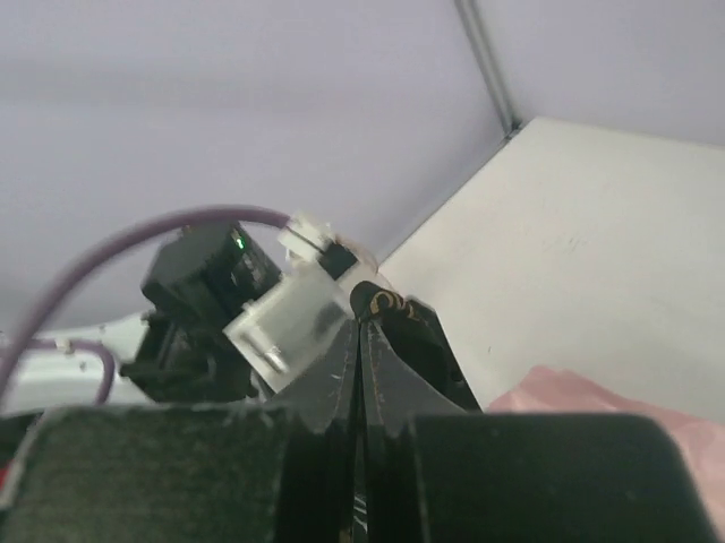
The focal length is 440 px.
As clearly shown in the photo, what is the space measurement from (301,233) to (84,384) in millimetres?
238

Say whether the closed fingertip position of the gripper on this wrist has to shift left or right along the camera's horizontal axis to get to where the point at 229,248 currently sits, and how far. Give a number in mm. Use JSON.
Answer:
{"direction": "left", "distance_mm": 70}

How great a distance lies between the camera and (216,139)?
2.198 feet

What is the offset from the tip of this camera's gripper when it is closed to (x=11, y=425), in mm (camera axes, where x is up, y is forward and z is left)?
(-114, 239, 311)

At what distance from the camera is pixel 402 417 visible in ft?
0.236

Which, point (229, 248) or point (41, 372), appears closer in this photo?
point (229, 248)

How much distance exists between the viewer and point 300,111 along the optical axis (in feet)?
2.339

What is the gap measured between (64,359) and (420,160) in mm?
708

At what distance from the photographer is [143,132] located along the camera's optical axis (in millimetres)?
618

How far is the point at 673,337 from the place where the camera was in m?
0.487

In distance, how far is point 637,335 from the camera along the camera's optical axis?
1.667ft

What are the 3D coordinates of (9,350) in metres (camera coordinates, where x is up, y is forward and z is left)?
(-0.054, 0.322, 0.261)

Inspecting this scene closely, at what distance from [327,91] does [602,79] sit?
1.413 feet

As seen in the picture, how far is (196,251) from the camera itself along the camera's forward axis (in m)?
0.237

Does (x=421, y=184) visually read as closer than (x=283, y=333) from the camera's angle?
No

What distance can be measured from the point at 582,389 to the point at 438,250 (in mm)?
398

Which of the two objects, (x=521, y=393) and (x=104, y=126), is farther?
(x=104, y=126)

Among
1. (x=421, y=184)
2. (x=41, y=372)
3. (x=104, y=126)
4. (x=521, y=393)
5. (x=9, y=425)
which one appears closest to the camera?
(x=41, y=372)

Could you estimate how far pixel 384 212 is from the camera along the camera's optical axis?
88.5 centimetres

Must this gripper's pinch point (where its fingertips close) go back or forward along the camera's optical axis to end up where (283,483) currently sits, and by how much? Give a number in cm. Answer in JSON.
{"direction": "back", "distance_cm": 11.5}

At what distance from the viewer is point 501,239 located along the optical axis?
712 millimetres

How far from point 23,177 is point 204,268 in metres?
0.523

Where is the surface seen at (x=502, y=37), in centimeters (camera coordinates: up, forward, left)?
(42.4, 77.5, -24.5)

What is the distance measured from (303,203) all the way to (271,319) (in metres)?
0.632

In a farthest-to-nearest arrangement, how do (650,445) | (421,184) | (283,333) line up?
(421,184)
(283,333)
(650,445)

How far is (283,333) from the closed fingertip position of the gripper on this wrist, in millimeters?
45

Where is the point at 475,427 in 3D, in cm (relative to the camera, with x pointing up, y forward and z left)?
(-1.1, 3.3, -0.8)
